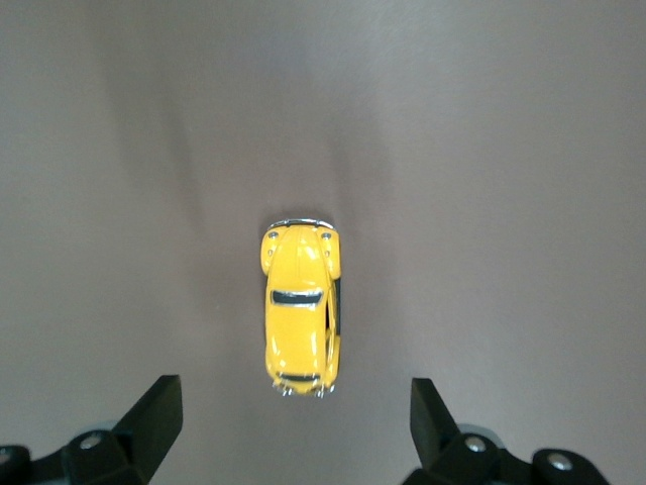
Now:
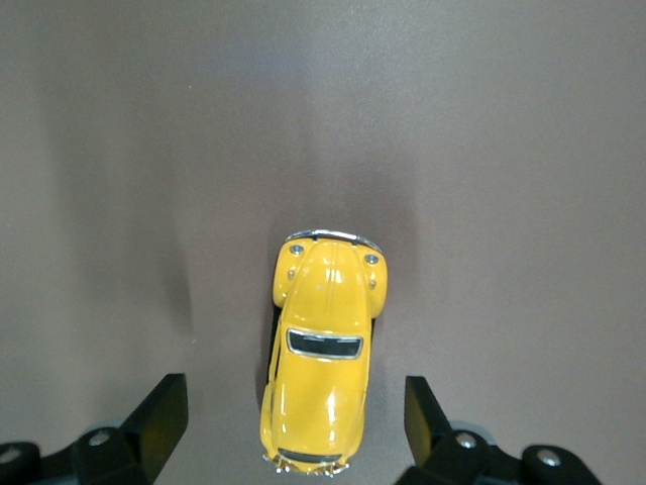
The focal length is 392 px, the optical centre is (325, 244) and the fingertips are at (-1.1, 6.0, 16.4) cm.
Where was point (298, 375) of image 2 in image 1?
[281, 321]
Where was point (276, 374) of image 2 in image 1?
[267, 321]
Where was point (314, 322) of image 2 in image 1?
[288, 284]
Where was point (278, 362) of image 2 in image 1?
[267, 313]
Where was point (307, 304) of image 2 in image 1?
[282, 272]
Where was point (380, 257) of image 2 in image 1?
[333, 233]
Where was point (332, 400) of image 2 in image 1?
[307, 337]
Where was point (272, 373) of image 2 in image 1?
[266, 321]
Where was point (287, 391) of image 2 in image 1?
[275, 333]
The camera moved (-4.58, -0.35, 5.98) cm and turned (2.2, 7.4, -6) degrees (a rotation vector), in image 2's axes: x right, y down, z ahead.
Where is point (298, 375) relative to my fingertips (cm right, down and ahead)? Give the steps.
Same point in image 1: (281, 321)
Lens distortion: small
Without the rotation = (281, 321) rotated by (-2.2, -7.4, 6) degrees = (219, 331)
Disparity in x = 219 - 298 = -79 px
Pixels from centre = 219 - 325 = -106 px
Depth = (focal length × move right - pixels from centre × move ahead) / disparity = (392 × (-4.58) - (-106) × 5.98) / (-79) = (-1795.36 - (-633.88)) / (-79) = -1161.48 / (-79) = 14.7 cm
Right of the camera = (x - centre x) × depth / focal length = (298 - 325) × 14.7 / 392 = -1.0 cm
Down from the camera = (y - centre y) × depth / focal length = (375 - 244) × 14.7 / 392 = 4.9 cm
Offset = (right, down, depth) - fingertips = (-1.0, 4.9, 14.7) - (-1.1, 6.0, 16.4) = (0.1, -1.1, -1.7) cm
Between the fingers? maybe
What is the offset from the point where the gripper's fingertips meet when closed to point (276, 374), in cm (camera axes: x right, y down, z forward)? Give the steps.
Same point in image 1: (267, 321)
Lens distortion: small
Without the rotation = (267, 321) rotated by (-2.2, -7.4, 6) degrees = (204, 330)
Disparity in x = 204 - 276 = -72 px
Pixels from centre = 204 - 325 = -121 px
Depth = (focal length × move right - pixels from centre × move ahead) / disparity = (392 × (-4.58) - (-121) × 5.98) / (-72) = (-1795.36 - (-723.58)) / (-72) = -1071.78 / (-72) = 14.9 cm
Right of the camera = (x - centre x) × depth / focal length = (276 - 325) × 14.9 / 392 = -1.9 cm
Down from the camera = (y - centre y) × depth / focal length = (374 - 244) × 14.9 / 392 = 4.9 cm
Offset = (right, down, depth) - fingertips = (-1.9, 4.9, 14.9) - (-1.1, 6.0, 16.4) = (-0.8, -1.1, -1.5) cm
Between the fingers? maybe
